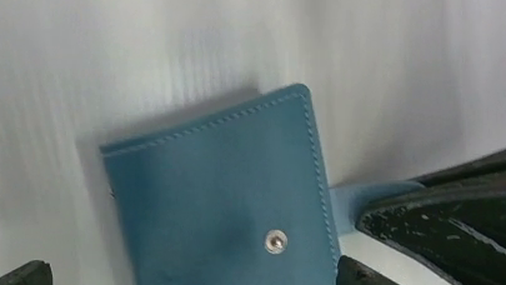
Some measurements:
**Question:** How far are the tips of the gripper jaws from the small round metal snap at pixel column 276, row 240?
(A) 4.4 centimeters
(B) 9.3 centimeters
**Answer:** A

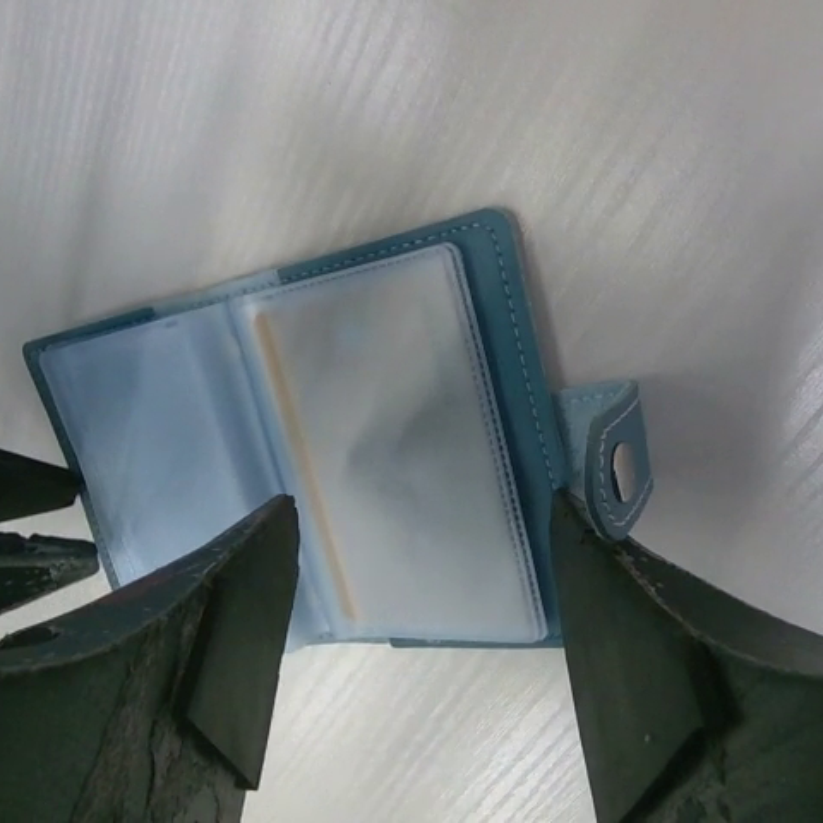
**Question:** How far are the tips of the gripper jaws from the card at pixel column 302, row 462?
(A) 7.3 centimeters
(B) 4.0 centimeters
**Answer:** B

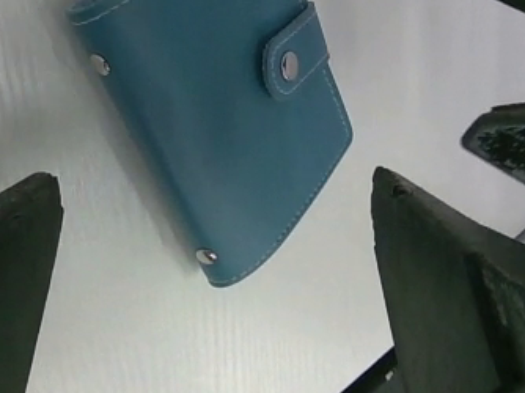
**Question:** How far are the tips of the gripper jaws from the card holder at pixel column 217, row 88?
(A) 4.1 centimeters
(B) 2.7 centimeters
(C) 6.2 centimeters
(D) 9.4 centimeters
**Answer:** A

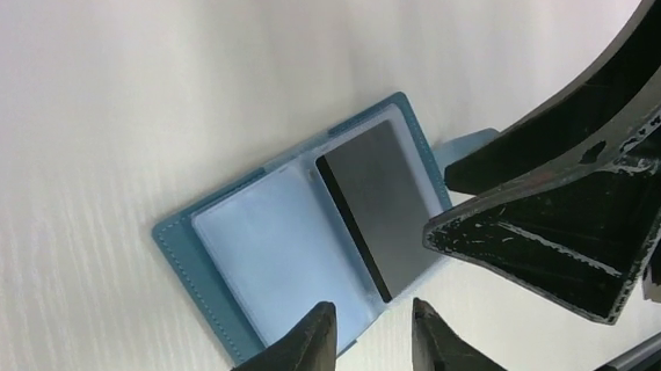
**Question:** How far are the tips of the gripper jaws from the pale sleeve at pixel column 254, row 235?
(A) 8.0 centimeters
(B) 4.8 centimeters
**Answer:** A

